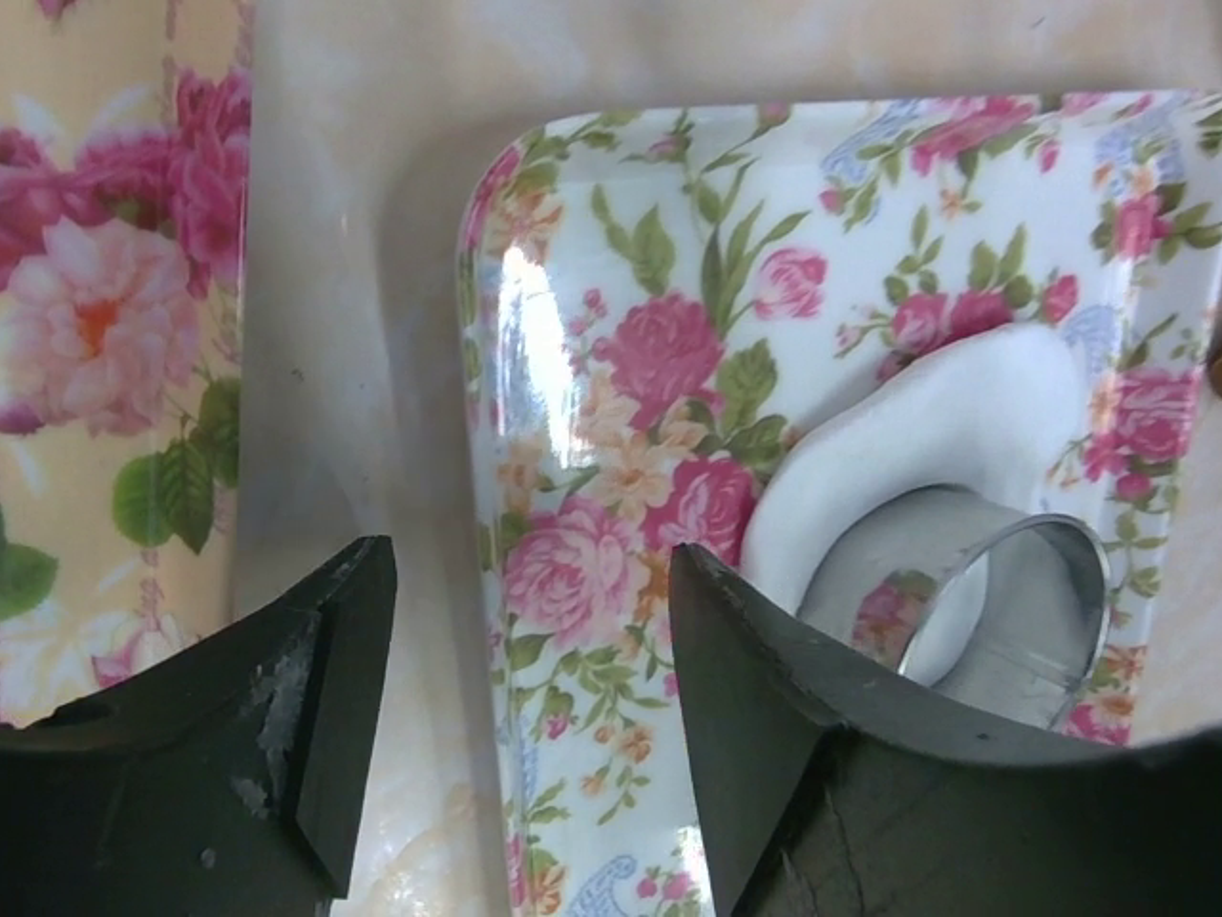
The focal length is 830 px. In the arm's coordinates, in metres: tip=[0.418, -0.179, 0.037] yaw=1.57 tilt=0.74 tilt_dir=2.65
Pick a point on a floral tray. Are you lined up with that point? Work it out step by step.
Floral tray: pixel (728, 256)
Going straight down, the gripper lands at: (494, 540)
Offset right in the image ≈ 0.051 m
Offset up in the image ≈ 0.055 m
Image right, in the arm's axes = (cos(yaw), sin(yaw)) = (cos(1.57), sin(1.57)) = (0.001, 1.000)
Image up, in the arm's axes = (-sin(yaw), cos(yaw)) = (-1.000, 0.001)
Move = offset right × image right + offset up × image up = 0.051 × (0.001, 1.000) + 0.055 × (-1.000, 0.001) = (-0.055, 0.051) m
New position = tip + move = (0.418, -0.179) + (-0.055, 0.051) = (0.363, -0.128) m
Distance to move = √((-0.055)² + 0.051²) = 0.075 m
Lined up (within 0.02 m)? 0.075 ≥ 0.02, so no
